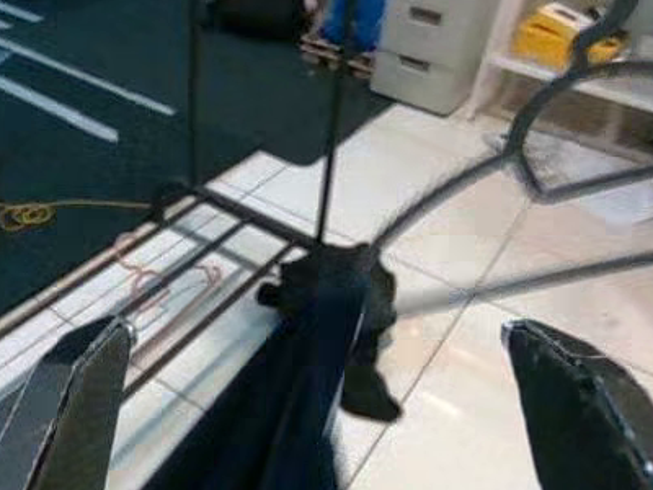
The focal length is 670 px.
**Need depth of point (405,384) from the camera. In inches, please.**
roughly 46.0 in

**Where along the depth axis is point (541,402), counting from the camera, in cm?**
roughly 10.3 cm

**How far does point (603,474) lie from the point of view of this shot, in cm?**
roughly 8.6 cm

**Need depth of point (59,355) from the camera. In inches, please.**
roughly 3.5 in

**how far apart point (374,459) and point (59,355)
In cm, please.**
roughly 100.1 cm

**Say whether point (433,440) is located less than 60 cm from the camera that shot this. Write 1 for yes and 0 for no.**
0

